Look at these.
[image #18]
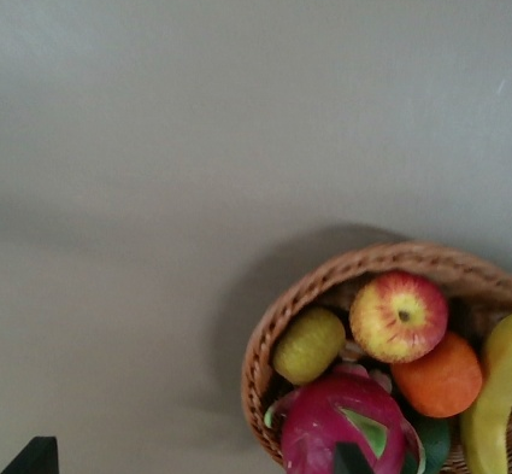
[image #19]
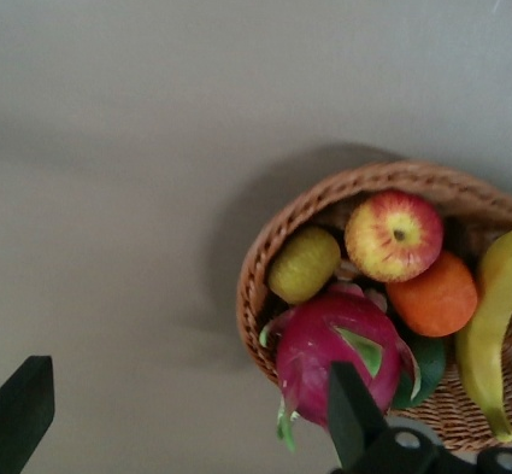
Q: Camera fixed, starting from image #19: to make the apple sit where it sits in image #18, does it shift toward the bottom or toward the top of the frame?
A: Toward the bottom.
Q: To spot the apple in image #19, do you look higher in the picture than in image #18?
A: Yes.
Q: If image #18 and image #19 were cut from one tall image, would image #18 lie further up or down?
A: Up.
